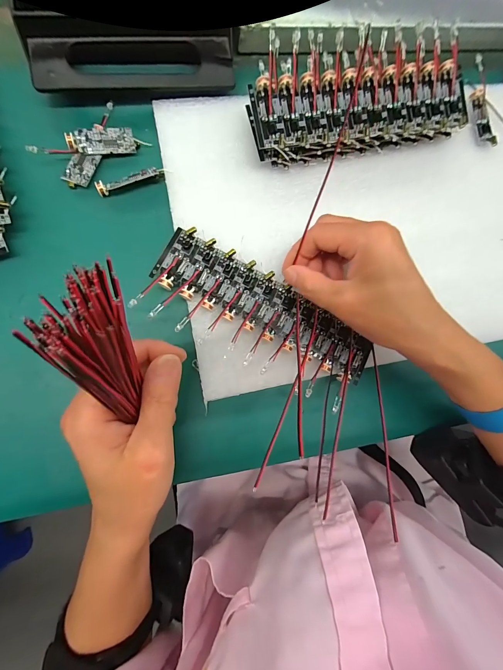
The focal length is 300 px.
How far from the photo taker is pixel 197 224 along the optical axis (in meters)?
0.212

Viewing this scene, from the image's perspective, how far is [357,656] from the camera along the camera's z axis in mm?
151

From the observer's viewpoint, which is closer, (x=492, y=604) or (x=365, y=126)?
(x=492, y=604)

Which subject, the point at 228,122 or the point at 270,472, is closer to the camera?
the point at 228,122

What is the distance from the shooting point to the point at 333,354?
218 mm

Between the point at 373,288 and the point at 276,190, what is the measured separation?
0.113m

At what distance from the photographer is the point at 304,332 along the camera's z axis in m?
0.217

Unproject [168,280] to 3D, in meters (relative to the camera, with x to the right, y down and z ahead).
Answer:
(-0.055, -0.037, 0.202)

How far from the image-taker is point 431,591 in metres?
0.167

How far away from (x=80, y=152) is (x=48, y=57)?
60 mm

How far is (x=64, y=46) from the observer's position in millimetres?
200

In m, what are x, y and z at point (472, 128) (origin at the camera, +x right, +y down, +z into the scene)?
(0.184, -0.173, 0.251)

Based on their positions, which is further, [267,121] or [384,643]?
[267,121]

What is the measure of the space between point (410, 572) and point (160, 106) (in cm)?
34.4

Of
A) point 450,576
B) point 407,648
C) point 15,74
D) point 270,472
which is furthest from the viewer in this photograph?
point 270,472

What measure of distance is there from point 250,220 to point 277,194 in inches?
1.18

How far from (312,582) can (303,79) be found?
1.035 ft

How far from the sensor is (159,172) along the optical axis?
213 millimetres

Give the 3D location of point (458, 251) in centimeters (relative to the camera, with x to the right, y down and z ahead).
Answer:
(17.2, -6.9, 25.0)

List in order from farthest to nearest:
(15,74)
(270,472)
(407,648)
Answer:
(270,472) → (15,74) → (407,648)

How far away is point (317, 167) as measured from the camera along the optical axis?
0.229 meters

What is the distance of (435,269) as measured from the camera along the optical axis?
0.247 m

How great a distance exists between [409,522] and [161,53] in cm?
37.8
